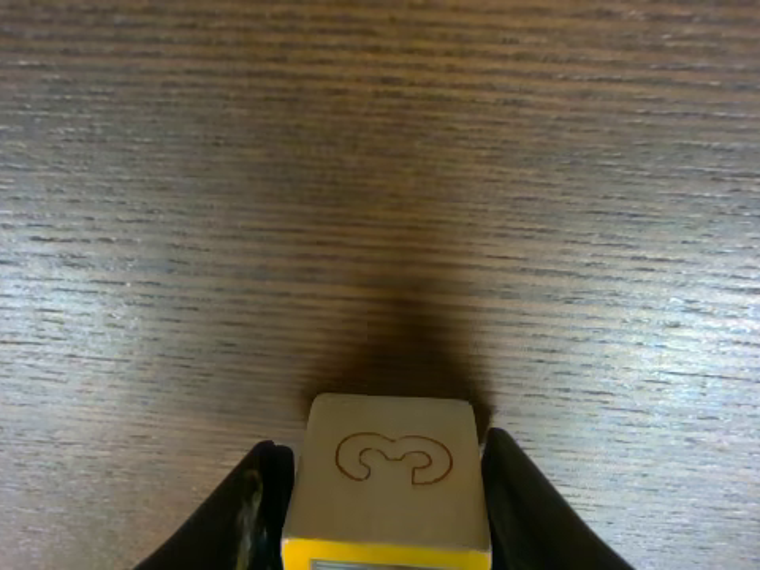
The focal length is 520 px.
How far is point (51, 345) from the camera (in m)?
0.097
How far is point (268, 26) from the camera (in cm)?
6.6
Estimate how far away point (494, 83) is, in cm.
6.7
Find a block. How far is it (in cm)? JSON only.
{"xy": [387, 512], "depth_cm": 7.4}
